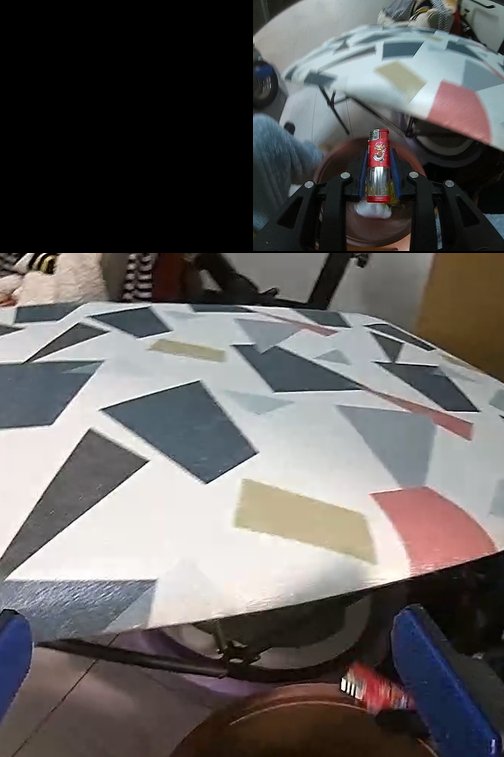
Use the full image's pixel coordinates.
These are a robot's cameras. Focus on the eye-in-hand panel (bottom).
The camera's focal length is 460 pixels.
Please tell me the depth of pixel (213,427) as seen from the camera.
=> ~35.9 cm
Which sits in front relative to the camera, the exercise bike at (336,265) or pixel (40,527)?
=> Pixel (40,527)
Could you check which is nearer to the camera, pixel (428,305) or pixel (136,707)?
=> Pixel (136,707)
How far is the exercise bike at (336,265) located from pixel (40,527)?
=> ~112.3 cm
Say how far pixel (294,384) is from pixel (322,358).
=> ~10.7 cm
Which one is more distant from the lens: pixel (294,384) or pixel (322,358)?
=> Pixel (322,358)
Give me the direct distance from pixel (304,378) to pixel (136,707).
=> ~53.7 cm
Estimate the camera's range to pixel (304,378).
=> ~47.7 cm
